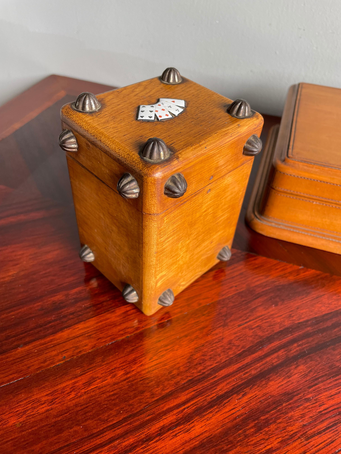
depth check: the surface at (328, 162) beyond the brass shell-shaped stud at pixel (155, 150)?
=> yes
Estimate the distance from the camera to the playing card motif at pixel (161, 110).
=> 28.2 centimetres
Let me know whether the surface at (36, 218) is farther from the camera than 23 centimetres.
=> yes
What's the depth to the surface at (316, 368)?
=> 29.5 centimetres
What distance separates the surface at (315, 301) from the camera?
=> 32.9 centimetres
